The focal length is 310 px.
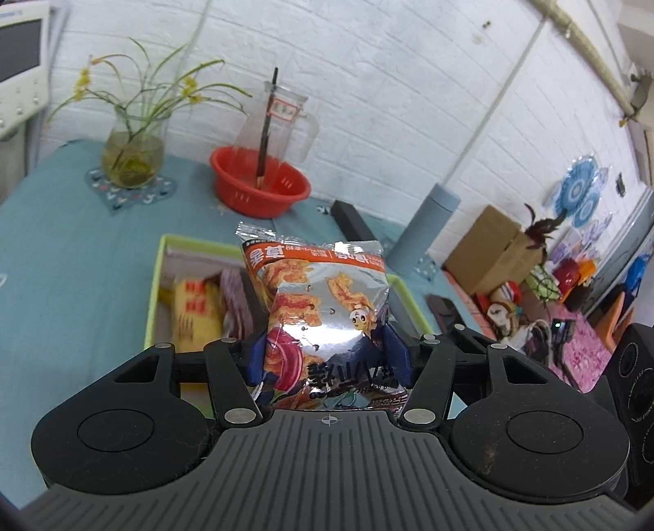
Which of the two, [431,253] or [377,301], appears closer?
[377,301]

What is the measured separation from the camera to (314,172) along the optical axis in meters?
0.65

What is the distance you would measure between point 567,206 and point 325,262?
4.399 ft

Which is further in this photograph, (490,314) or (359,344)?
(490,314)

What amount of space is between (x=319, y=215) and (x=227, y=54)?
371mm

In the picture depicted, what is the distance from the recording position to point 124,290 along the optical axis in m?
0.27

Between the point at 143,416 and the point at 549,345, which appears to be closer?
the point at 143,416

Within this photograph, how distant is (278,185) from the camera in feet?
1.93

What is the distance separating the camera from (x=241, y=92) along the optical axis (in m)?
0.48

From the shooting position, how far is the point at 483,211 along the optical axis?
0.87 m

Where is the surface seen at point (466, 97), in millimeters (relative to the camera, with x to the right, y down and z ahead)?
(319, -380, 608)

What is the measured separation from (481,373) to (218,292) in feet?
0.70

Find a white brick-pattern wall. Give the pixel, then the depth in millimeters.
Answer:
[368,81], 539 millimeters

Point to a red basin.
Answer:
[259, 186]

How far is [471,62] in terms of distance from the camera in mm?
547

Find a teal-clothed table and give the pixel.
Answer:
(61,253)

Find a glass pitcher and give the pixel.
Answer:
(277,122)

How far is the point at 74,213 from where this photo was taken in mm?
299

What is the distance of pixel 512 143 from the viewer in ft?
2.39

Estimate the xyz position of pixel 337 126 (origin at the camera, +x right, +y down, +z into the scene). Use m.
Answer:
(0.008, -0.268, 0.592)

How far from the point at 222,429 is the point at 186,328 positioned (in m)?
0.18
